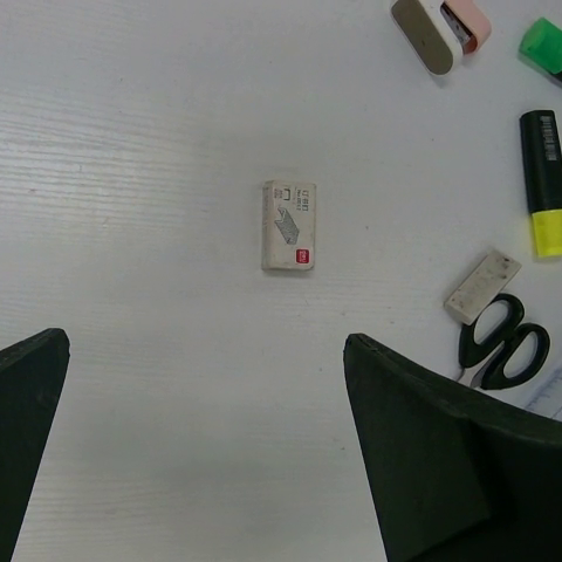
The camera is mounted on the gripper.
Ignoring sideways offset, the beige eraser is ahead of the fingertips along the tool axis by 112 millimetres.
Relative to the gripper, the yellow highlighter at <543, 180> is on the right.
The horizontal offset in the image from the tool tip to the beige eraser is 181 millimetres to the right.
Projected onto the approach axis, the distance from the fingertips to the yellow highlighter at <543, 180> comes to 179 millimetres.
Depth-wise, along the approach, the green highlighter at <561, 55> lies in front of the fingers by 249 millimetres.
